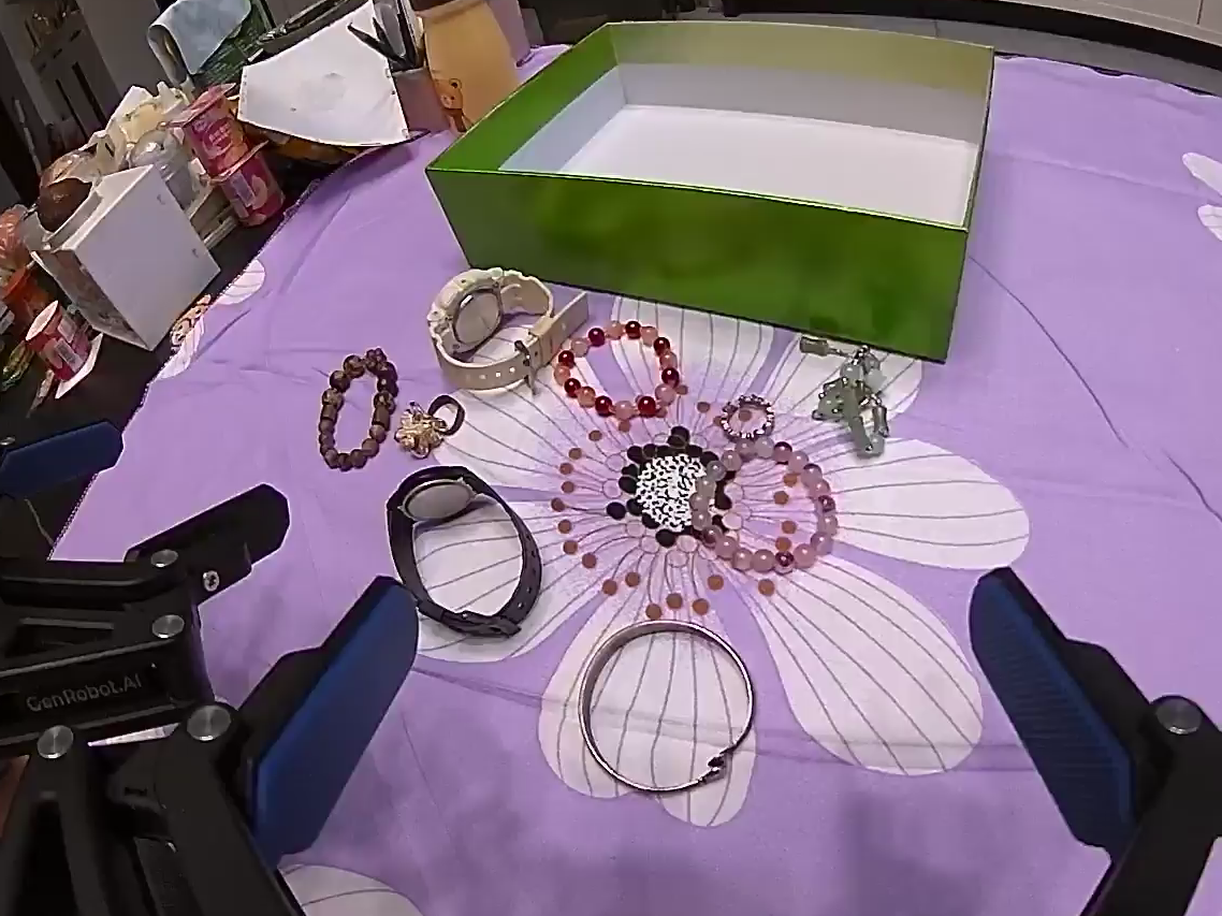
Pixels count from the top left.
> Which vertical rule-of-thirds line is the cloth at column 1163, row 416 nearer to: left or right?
right
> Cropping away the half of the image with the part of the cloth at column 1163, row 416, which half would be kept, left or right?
left
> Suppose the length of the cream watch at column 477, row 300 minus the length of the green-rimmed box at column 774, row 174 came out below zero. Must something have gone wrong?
no
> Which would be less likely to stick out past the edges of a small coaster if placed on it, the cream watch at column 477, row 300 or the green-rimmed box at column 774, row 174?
the cream watch
